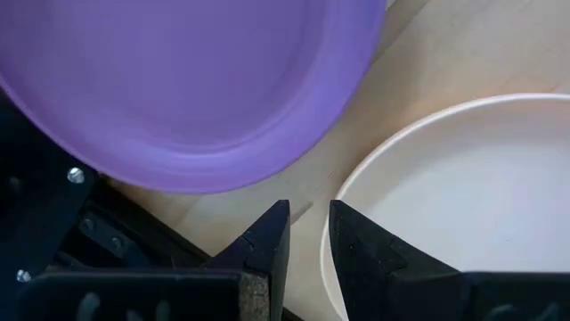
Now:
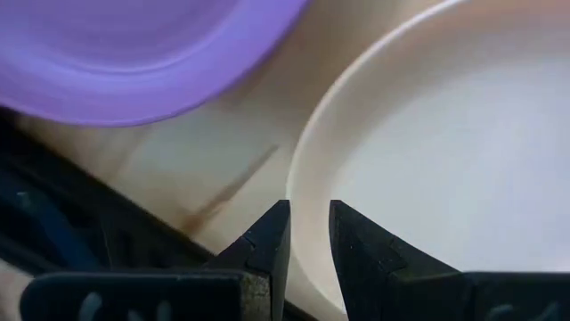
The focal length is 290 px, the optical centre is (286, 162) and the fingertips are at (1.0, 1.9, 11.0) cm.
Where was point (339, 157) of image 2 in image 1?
[368, 208]
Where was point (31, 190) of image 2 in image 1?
[123, 237]
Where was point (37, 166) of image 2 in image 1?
[127, 218]
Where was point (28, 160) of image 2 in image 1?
[121, 214]
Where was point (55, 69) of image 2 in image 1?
[144, 148]
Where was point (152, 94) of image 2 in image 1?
[223, 169]
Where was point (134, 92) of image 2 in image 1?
[207, 167]
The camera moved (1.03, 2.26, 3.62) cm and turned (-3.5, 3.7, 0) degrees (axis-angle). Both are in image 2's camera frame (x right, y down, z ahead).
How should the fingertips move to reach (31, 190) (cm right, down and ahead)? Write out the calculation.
Match in image 1: (123, 237)
Lens distortion: small
Corrected for the turn = (123, 237) rotated by (3.5, -3.7, 0) degrees = (100, 221)
Disparity in x = 100 - 31 = 69 px
Pixels from centre = 100 - 286 = -186 px
Depth = (focal length * move right - pixels from centre * move ahead) / disparity = (290 * 1.03 - (-186) * 3.62) / 69 = (298.7 - (-673.32)) / 69 = 972.02 / 69 = 14.1 cm
Right of the camera ~ -12.6 cm
Down from the camera ~ 1.4 cm
Offset = (right, down, depth) - fingertips = (-12.6, 1.4, 14.1) - (1.0, 1.9, 11.0) = (-13.6, -0.5, 3.1) cm
Between the fingers? no
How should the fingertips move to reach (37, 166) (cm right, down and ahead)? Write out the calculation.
Match in image 1: (127, 218)
Lens distortion: small
Corrected for the turn = (127, 218) rotated by (3.5, -3.7, 0) degrees = (103, 202)
Disparity in x = 103 - 37 = 66 px
Pixels from centre = 103 - 286 = -183 px
Depth = (focal length * move right - pixels from centre * move ahead) / disparity = (290 * 1.03 - (-183) * 3.62) / 66 = (298.7 - (-662.46)) / 66 = 961.16 / 66 = 14.6 cm
Right of the camera ~ -12.7 cm
Down from the camera ~ 0.2 cm
Offset = (right, down, depth) - fingertips = (-12.7, 0.2, 14.6) - (1.0, 1.9, 11.0) = (-13.7, -1.7, 3.6) cm
Between the fingers? no
